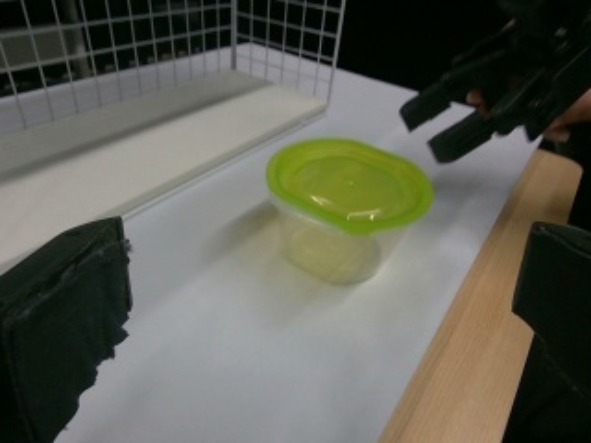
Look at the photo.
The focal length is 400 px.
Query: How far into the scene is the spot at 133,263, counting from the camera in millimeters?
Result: 261
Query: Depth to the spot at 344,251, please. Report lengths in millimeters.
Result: 255
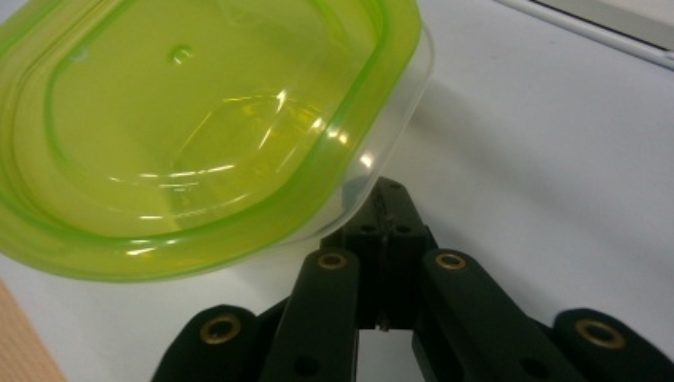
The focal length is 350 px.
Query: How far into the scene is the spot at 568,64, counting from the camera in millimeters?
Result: 140
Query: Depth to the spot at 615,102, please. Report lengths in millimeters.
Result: 130
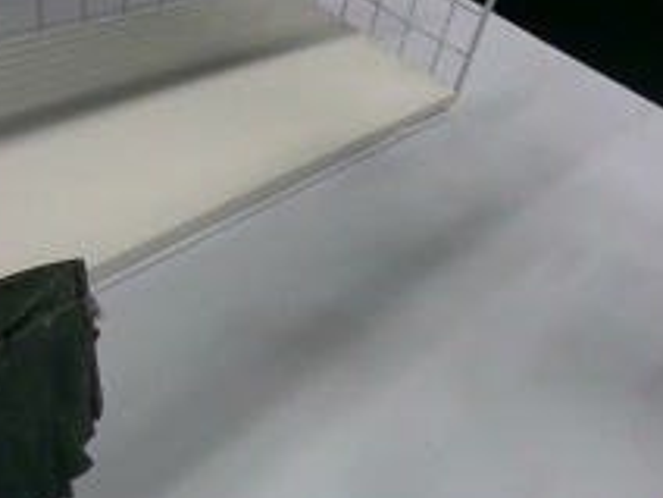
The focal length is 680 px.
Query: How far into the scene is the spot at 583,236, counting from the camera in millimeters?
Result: 366
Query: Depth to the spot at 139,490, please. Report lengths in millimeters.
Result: 214
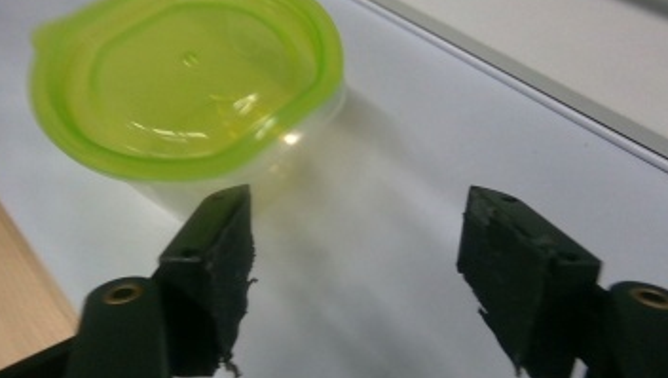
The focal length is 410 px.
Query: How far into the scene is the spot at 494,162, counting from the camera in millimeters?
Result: 196
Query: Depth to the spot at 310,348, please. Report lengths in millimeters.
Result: 150
